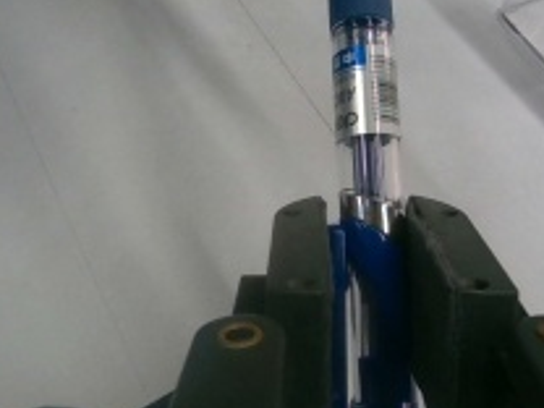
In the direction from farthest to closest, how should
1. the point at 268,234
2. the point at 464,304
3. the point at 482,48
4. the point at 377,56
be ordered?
the point at 482,48
the point at 268,234
the point at 377,56
the point at 464,304

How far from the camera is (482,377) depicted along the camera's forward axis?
6.8 cm

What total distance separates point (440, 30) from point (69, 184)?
159 millimetres

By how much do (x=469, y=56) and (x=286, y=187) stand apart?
10.4 centimetres

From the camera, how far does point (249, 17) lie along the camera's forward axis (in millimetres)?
225

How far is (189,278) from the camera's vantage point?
6.60 inches

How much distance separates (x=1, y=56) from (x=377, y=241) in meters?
0.170

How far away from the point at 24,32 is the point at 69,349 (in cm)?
11.7

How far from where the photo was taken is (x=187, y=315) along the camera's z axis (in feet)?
0.531

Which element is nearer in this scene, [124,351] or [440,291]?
[440,291]

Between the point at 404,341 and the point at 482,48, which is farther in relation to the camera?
the point at 482,48

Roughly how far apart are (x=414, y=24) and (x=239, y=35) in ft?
0.244

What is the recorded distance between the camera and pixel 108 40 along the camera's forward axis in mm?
211

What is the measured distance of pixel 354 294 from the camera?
0.083 meters

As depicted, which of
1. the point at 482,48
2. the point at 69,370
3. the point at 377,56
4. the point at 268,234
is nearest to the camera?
the point at 377,56

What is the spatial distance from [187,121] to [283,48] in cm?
5.1

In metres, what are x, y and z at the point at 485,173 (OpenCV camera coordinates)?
(0.077, -0.011, 0.199)

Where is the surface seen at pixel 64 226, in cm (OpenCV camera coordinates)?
(-6.1, 0.7, 17.2)

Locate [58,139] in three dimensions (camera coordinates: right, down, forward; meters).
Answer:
(-0.067, -0.020, 0.187)

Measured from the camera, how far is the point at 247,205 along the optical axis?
182mm

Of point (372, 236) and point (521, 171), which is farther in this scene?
point (521, 171)

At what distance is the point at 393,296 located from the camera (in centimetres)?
8.0

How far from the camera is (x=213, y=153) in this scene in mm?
191
